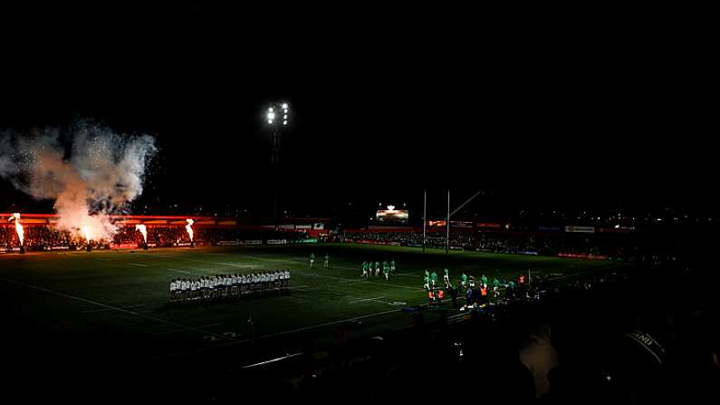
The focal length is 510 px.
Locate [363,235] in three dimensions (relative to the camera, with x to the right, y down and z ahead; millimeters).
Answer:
(554, 4987, 77875)

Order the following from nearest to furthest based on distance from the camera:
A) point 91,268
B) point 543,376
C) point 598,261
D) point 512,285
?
point 543,376 < point 512,285 < point 91,268 < point 598,261

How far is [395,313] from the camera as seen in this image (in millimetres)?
21594

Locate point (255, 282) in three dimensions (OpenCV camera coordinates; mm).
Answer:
(-5338, 4085, 26094)

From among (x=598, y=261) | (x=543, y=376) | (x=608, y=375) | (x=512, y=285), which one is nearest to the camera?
(x=608, y=375)

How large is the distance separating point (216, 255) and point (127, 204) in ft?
89.3

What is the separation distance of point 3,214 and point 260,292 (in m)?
38.6

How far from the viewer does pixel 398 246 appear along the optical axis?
227 feet

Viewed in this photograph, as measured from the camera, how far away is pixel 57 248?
51.8m

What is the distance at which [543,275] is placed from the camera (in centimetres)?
3572

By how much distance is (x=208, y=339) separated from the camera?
55.2 feet

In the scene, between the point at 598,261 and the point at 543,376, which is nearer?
the point at 543,376

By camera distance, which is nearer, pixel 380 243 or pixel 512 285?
pixel 512 285

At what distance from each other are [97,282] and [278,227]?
45.7 meters

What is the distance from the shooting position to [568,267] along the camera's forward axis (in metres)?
42.5

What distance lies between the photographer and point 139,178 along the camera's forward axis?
6738 centimetres

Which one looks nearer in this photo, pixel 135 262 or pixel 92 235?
pixel 135 262

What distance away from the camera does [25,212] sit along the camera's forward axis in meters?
66.7

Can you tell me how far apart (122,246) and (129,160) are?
394 inches

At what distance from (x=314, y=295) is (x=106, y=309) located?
9656mm

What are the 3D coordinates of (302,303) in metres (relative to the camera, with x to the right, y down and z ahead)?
(-2.75, 4.77, 24.14)

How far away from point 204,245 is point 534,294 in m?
49.7

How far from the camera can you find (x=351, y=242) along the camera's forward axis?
76.9m
